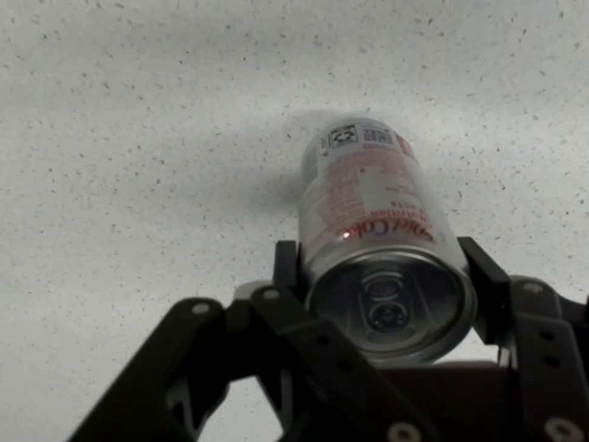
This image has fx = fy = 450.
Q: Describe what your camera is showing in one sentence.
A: A black gripper is around a silver Diet Coke can on a white speckled surface.
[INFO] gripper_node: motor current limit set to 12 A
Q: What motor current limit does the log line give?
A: The motor current limit is 12 A.
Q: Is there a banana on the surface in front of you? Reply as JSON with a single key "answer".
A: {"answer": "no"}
Q: Would the can at pixel 377,202 be more than 9 in from the camera in this shot?
A: No.
Q: Is the camera more than 7 in away from the spot at pixel 418,372?
A: No.
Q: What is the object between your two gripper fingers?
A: It is a silver Diet Coke can.
